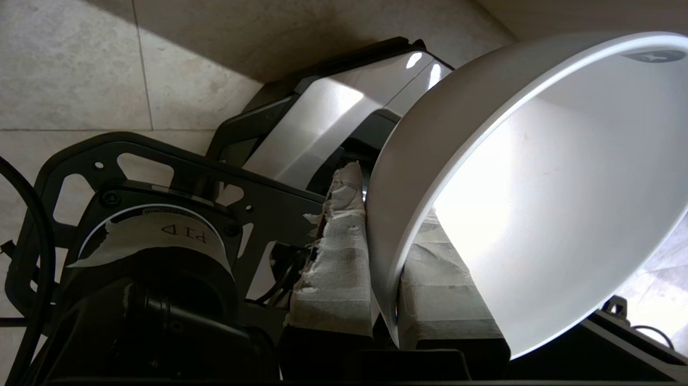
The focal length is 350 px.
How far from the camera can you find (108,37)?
551 millimetres

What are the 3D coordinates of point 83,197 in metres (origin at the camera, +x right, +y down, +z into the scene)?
(-0.436, 0.008, 0.587)

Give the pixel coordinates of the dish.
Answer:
(540, 188)

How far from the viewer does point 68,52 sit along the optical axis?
544 millimetres

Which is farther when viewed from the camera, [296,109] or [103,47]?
[103,47]

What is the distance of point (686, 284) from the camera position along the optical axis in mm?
1793

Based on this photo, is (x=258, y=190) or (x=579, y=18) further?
(x=579, y=18)

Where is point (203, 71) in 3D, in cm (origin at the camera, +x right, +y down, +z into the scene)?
(-24.4, -21.1, 61.3)

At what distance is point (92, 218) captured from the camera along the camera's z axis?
0.234 m

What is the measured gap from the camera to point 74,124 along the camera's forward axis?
59.2 centimetres

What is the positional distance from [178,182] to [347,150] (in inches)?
12.97

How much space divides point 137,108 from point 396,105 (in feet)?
1.461

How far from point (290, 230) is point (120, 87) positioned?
478 millimetres

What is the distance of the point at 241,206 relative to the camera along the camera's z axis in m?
0.281

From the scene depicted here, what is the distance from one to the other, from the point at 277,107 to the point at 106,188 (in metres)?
0.266

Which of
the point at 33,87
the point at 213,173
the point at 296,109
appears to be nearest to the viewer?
the point at 213,173

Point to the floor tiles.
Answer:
[78,63]

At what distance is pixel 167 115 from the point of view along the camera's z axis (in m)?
0.629

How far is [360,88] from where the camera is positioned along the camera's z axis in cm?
46.3
